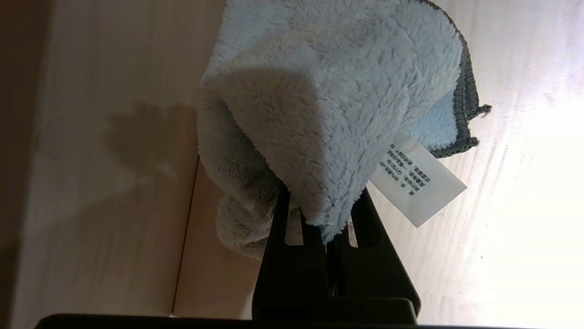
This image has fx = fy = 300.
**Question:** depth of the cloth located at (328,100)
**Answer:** 8.1 centimeters

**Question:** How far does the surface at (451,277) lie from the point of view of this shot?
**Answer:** 24.0 centimeters

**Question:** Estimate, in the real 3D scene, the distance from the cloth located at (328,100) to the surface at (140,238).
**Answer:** 15.0 centimeters

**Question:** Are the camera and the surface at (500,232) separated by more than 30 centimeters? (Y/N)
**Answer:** N

